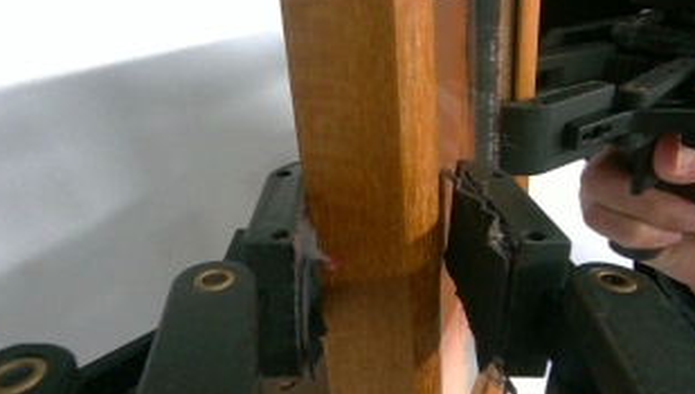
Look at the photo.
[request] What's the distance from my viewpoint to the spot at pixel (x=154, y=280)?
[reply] 14.3 cm
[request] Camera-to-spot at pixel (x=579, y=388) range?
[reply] 7.1 cm
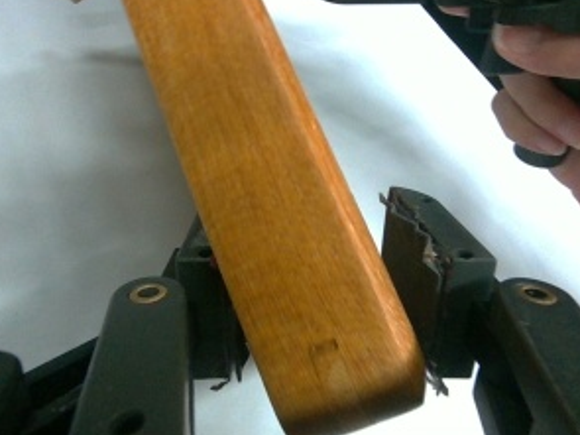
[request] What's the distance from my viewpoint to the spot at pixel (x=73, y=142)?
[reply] 14.8 cm
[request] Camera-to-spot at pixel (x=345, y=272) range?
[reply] 7.4 cm
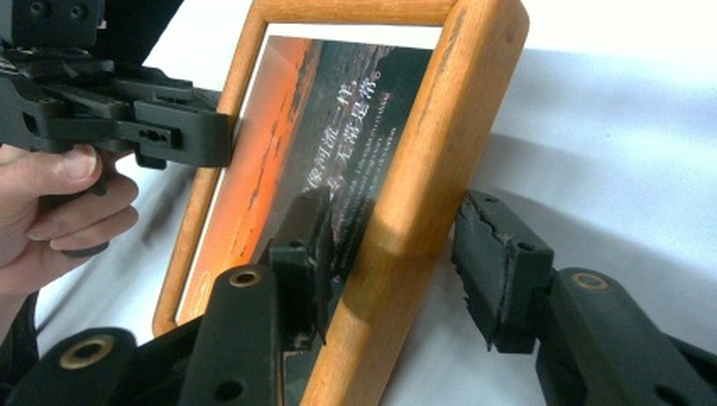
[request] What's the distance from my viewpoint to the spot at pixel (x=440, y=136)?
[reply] 7.9 cm
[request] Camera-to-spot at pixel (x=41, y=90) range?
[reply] 15.7 cm
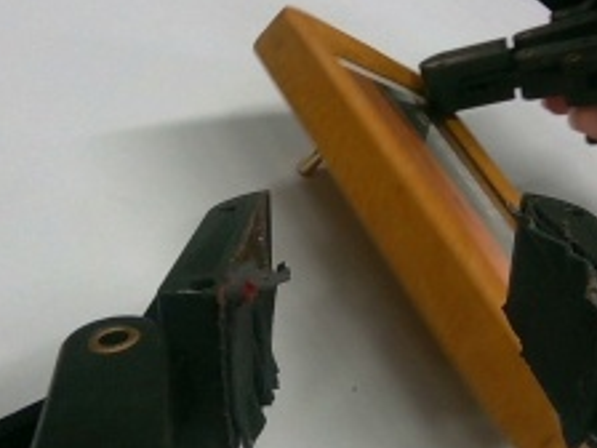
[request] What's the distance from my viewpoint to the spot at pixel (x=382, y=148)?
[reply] 17.6 cm
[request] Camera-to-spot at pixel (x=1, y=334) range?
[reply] 17.8 cm
